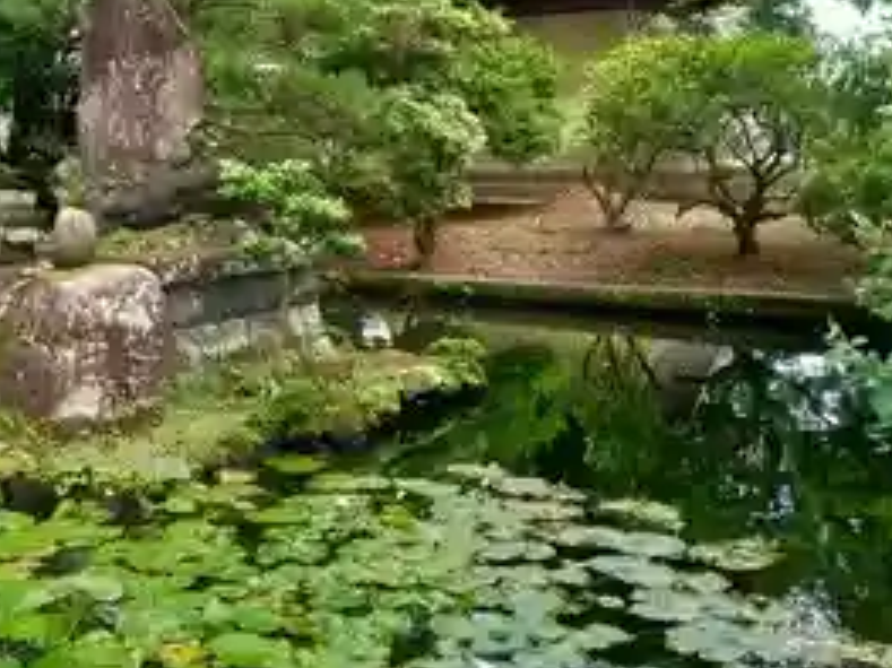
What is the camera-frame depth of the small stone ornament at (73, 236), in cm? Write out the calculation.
Edge pixels: (71, 206), (71, 267)
Physical size across the line of sight ≈ 29.7 cm
Apparent size = 267 - 206 = 61 px
Focal length ≈ 1240 px
Distance from the camera = focal length · physical size / apparent size = 1240 · 29.7 / 61 = 603.7 cm
